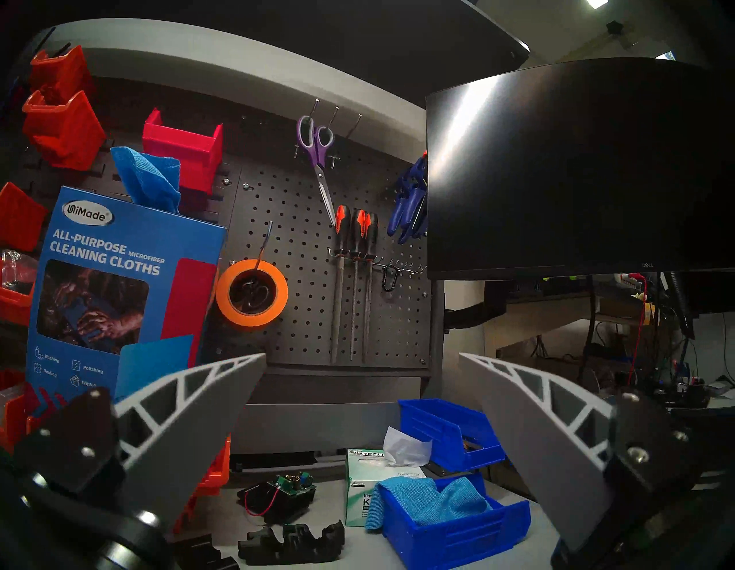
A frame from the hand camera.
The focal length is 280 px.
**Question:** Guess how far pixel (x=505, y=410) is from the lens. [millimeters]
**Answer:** 80

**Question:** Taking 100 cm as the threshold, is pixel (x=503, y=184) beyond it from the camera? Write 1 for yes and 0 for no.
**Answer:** 0

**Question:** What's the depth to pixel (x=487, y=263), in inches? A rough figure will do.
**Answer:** 16

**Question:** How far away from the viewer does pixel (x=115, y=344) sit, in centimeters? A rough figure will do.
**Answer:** 23

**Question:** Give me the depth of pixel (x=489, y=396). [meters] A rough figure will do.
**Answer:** 0.09

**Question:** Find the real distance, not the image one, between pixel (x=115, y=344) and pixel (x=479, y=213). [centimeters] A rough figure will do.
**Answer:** 48

